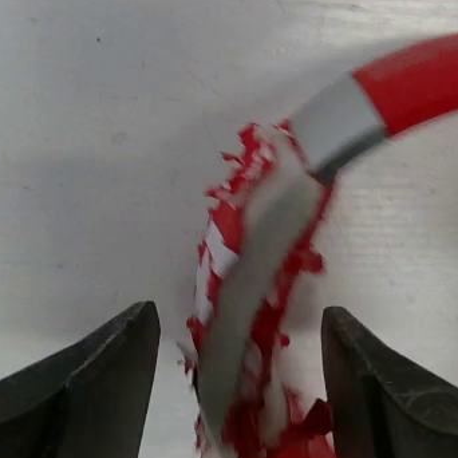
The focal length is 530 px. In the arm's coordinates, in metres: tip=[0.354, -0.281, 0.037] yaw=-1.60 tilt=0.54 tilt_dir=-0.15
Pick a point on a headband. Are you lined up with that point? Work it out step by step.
Headband: at (253, 267)
Spot straight below the gripper: (237, 317)
Gap right in the image ≈ 0.003 m
Gap up in the image ≈ 0.028 m
Image right, in the arm's axes = (cos(yaw), sin(yaw)) = (cos(-1.60), sin(-1.60)) = (-0.029, -1.000)
Image up, in the arm's axes = (-sin(yaw), cos(yaw)) = (1.000, -0.029)
Move = gap right × image right + gap up × image up = 0.003 × (-0.029, -1.000) + 0.028 × (1.000, -0.029) = (0.028, -0.004) m
Goal = tip + move = (0.354, -0.281) + (0.028, -0.004) = (0.382, -0.285) m
Distance to move = √(0.028² + (-0.004)²) = 0.028 m
Lined up (within 0.02 m)? 0.028 ≥ 0.02, so no
